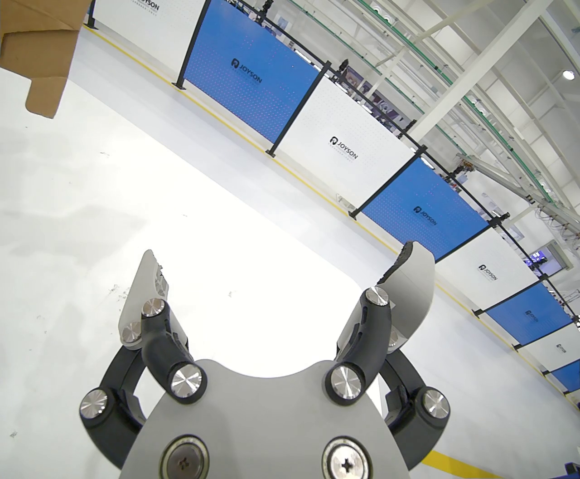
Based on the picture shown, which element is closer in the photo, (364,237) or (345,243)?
(345,243)

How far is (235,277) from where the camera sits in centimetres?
35.1

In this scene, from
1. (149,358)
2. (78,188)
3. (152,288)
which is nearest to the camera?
(149,358)

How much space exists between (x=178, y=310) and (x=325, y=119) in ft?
8.787

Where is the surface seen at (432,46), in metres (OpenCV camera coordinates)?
(2.863, -3.402, 3.498)

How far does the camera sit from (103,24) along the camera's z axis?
2.427 metres

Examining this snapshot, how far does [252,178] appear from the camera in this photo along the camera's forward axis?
6.929 feet

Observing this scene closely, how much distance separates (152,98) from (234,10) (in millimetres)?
1228

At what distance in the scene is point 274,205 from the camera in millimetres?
1999

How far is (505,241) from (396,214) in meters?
1.545

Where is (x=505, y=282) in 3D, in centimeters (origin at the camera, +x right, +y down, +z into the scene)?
(347.4, 68.4, 296.3)

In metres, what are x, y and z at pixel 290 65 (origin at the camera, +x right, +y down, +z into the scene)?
(0.170, -1.798, 2.225)

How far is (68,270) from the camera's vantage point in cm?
23.6

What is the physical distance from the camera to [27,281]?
0.208m

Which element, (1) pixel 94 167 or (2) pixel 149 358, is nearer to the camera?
(2) pixel 149 358

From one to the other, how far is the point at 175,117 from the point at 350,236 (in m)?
2.190

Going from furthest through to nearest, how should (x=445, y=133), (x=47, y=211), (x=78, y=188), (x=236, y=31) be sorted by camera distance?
(x=445, y=133) > (x=236, y=31) > (x=78, y=188) > (x=47, y=211)

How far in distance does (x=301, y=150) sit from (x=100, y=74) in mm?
2106

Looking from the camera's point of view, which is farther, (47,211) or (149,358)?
(47,211)

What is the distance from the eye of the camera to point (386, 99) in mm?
4197

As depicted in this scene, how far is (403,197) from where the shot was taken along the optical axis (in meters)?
2.743

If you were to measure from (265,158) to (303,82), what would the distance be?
0.904 metres

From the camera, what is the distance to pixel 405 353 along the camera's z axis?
1.640 m
